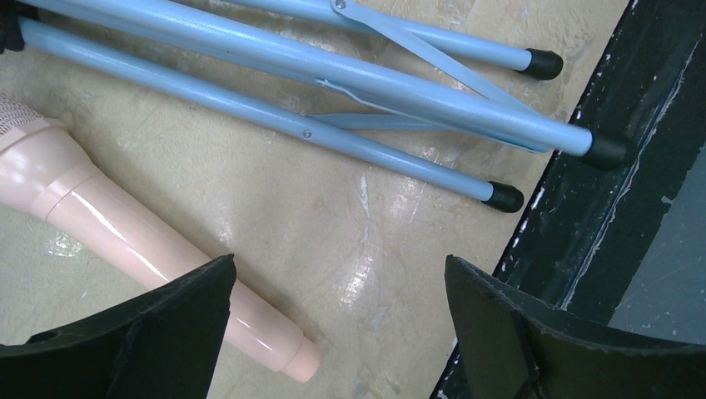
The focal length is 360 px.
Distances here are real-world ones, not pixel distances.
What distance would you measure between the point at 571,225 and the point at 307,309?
209mm

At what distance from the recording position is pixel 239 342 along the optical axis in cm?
21.2

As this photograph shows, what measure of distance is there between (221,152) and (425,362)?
21.1 cm

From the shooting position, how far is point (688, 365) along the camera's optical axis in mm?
43

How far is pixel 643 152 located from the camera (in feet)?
0.896

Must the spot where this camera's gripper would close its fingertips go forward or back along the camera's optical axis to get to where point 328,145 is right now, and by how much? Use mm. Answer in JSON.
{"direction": "forward", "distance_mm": 73}

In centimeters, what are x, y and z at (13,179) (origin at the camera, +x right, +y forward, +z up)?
(-16.1, 16.5, 1.1)

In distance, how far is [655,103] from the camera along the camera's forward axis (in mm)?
271

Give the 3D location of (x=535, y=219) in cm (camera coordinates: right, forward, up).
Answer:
(13.4, 26.9, -1.3)

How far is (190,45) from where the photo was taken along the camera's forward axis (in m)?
0.154

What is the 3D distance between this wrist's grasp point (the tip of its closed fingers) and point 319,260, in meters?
0.099

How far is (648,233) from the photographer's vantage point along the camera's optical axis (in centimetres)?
28.5

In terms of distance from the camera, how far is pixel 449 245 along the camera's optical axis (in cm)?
26.1

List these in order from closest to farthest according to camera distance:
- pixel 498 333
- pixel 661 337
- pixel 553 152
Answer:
pixel 498 333 → pixel 553 152 → pixel 661 337

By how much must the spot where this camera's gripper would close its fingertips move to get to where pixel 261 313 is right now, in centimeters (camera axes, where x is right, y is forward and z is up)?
(-5.1, 6.9, -4.4)

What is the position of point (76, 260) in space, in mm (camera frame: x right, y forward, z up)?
(-172, 215, -35)

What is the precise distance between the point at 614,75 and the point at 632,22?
40 mm

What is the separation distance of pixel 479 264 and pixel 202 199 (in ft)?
0.656

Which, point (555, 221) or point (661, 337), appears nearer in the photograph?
point (555, 221)

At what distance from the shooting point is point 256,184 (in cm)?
22.9

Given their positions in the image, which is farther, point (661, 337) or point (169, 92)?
point (661, 337)

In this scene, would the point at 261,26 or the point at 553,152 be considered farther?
the point at 553,152

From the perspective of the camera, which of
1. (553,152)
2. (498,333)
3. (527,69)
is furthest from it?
(553,152)

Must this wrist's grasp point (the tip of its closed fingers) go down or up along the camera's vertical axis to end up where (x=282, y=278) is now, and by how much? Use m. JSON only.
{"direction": "down", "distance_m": 0.027}

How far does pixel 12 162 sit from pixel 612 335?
0.766 ft

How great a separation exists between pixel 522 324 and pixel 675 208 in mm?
303

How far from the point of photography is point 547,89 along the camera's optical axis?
25.8cm
